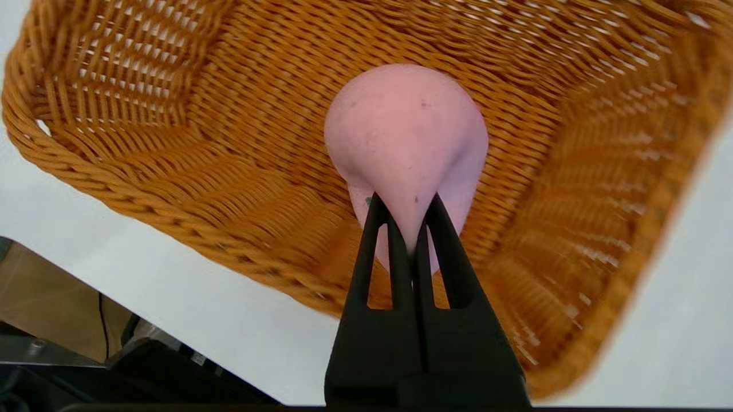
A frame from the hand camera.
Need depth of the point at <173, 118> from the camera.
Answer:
267mm
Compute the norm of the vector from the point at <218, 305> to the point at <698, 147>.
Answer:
296mm
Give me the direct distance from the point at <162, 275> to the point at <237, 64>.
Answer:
169mm
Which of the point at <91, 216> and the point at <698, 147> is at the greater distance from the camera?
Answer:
The point at <91, 216>
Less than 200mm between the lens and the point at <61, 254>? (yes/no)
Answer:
No
